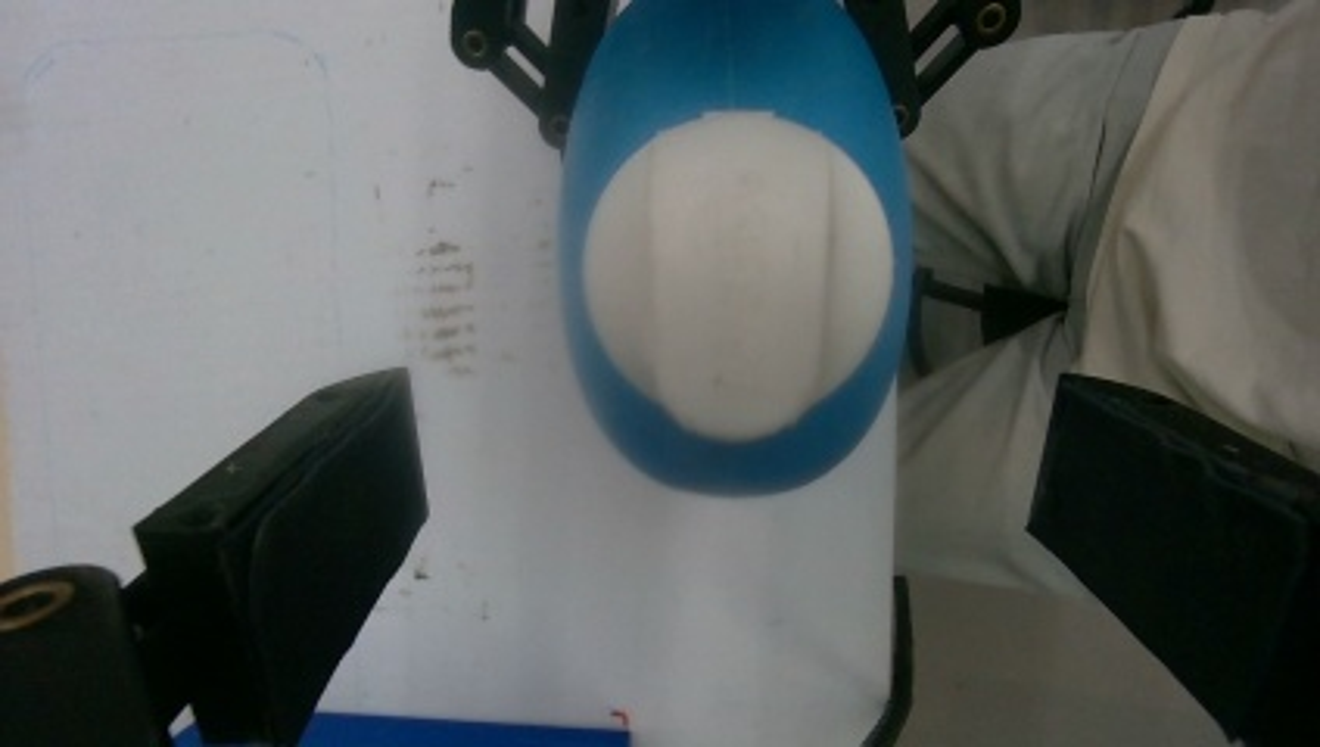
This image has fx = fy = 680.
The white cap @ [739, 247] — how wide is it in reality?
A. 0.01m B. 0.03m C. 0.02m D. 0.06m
B
